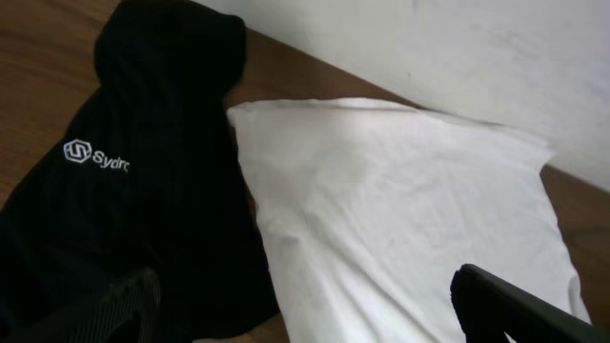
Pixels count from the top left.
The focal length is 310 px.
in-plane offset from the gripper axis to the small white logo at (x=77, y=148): left 0.22 metres; down 0.04 metres
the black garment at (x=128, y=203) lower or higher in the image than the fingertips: higher
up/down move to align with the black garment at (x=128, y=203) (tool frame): down 0.08 metres
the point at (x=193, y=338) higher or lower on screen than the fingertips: lower
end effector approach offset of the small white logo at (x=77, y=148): 0.20 metres
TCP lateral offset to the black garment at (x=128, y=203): left 0.17 metres
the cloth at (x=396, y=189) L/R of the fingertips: right
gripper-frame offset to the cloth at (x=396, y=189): right 0.12 metres; down 0.12 metres; forward 0.28 metres
